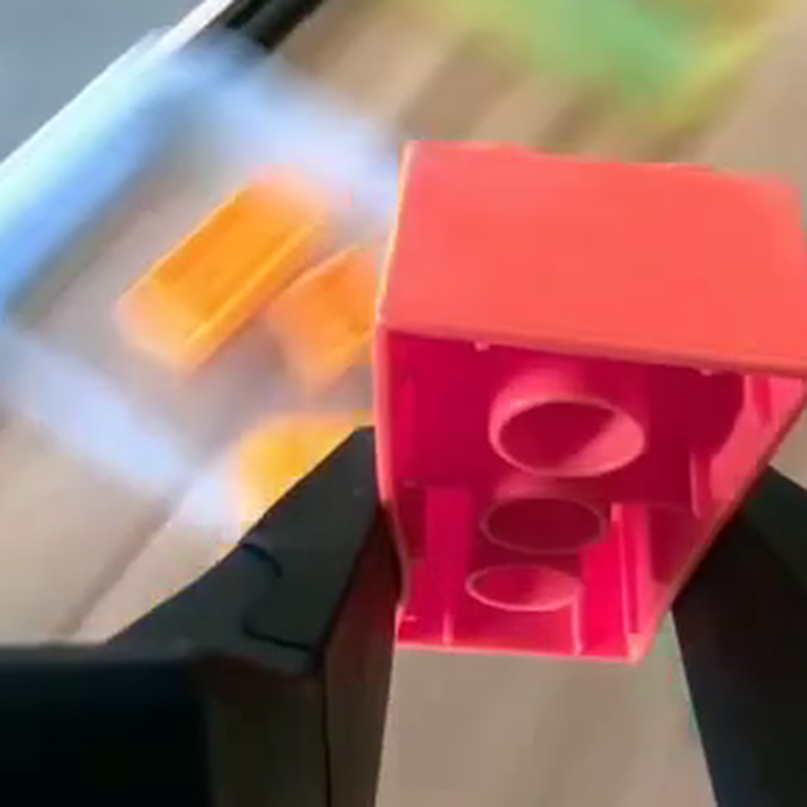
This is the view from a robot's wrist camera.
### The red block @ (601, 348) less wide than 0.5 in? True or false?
false

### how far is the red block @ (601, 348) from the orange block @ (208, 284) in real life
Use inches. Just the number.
10.9

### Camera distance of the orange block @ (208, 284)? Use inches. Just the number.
12.7

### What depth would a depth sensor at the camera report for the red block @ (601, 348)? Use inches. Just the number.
2.5

